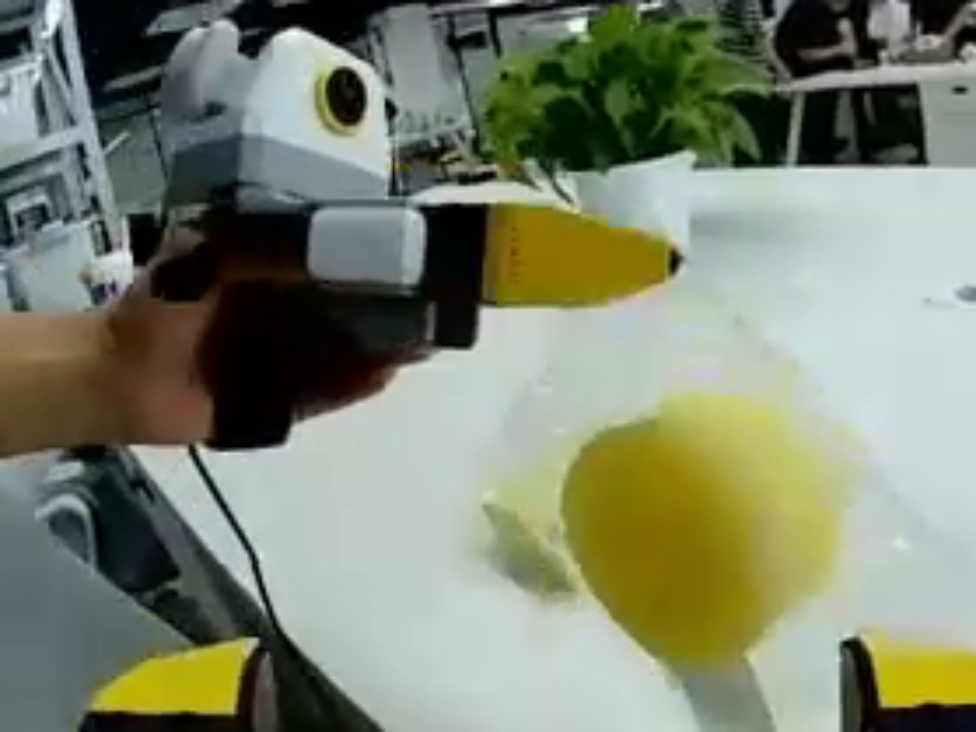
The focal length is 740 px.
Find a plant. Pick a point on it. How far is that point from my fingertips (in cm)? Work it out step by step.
Where the fingertips would meet: pixel (619, 628), depth ≈ 12.8 cm
Plant: pixel (627, 92), depth ≈ 79.2 cm
Forward = object depth - fingertip depth = 79.2 - 12.8 = 66.4 cm
Right of the fingertips ≈ 6.7 cm
Down from the fingertips ≈ -31.6 cm
Total distance = √(forward² + right² + down²) = √(66.4² + 6.7² + (-31.6)²) = 73.8 cm
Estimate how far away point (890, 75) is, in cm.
312.5
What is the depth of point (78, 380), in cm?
22.8
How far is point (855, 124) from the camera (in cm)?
381.0
